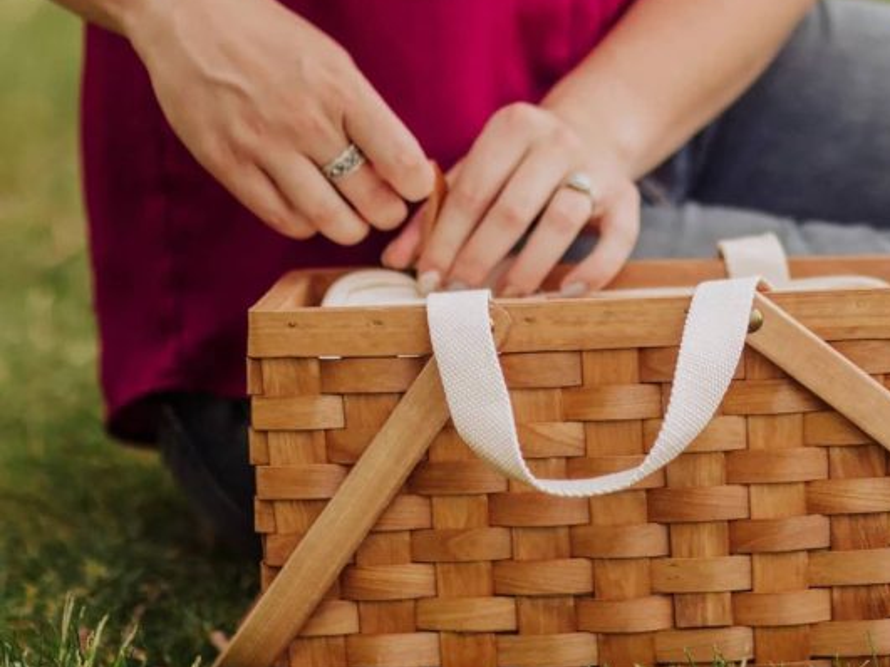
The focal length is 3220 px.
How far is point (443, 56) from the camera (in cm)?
137.8
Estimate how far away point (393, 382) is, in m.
1.20
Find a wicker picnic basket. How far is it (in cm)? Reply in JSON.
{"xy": [644, 557], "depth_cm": 121.8}
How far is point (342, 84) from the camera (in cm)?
126.8
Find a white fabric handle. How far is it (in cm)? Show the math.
Pixel: (495, 404)
Endpoints: (445, 391), (736, 364)
Size in the image = sqrt((736 - 445)**2 + (391 - 364)**2) = 292 px
Physical size ~ 10.7 cm
Distance = focal length * physical size / size in the image = 3220 * 10.7 / 292 = 118.0 cm
